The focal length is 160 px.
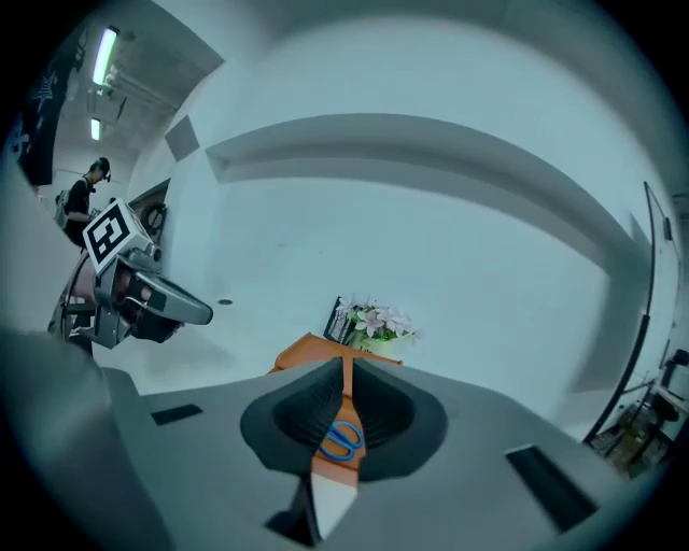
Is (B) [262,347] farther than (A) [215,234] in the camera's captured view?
No

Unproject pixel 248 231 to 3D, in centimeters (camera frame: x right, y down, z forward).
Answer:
(-48.7, -21.8, 72.4)

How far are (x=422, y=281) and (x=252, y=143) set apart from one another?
96.0cm

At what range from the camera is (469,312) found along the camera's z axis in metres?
0.506

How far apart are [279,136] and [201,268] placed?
2.925 ft

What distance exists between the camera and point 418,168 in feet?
1.738

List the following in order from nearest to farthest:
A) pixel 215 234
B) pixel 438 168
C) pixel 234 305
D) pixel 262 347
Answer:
pixel 262 347
pixel 438 168
pixel 234 305
pixel 215 234

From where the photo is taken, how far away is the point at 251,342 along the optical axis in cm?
44.8

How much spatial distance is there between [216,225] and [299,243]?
0.607 m

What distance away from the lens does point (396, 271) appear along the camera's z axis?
567 mm

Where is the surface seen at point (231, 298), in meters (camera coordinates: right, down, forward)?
(-0.590, 0.119, 0.737)

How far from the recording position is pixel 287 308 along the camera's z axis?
674mm

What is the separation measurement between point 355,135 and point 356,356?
748 millimetres

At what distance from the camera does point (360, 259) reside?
0.596 metres

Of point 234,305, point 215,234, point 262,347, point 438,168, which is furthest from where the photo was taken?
point 215,234

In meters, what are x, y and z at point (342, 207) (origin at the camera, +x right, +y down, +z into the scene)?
(-0.013, -0.267, 0.605)

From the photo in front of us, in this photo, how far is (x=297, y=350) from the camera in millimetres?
340

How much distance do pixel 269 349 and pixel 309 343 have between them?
170 mm

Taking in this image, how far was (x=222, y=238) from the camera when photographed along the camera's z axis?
77.6cm

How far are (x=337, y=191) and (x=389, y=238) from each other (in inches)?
11.10

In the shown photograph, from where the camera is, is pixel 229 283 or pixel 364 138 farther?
pixel 229 283

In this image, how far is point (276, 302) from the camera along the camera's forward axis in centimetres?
68.8

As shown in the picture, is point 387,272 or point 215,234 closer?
point 387,272
